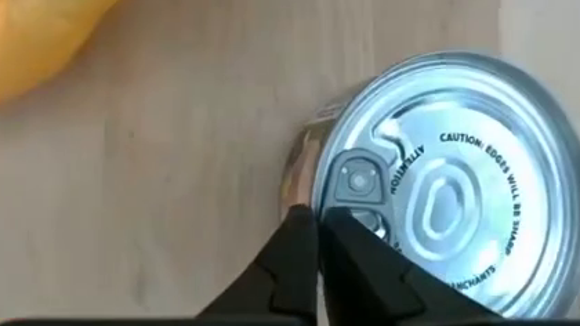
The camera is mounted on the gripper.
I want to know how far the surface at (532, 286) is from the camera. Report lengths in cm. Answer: Somewhere near 12.3 cm.
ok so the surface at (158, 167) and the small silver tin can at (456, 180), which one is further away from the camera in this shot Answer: The farther one is the surface at (158, 167).
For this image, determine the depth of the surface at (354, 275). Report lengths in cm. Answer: It's about 7.3 cm away.
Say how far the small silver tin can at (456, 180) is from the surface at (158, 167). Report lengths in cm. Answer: Estimated: 9.4 cm.
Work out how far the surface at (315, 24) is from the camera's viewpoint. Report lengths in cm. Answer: Somewhere near 15.7 cm.
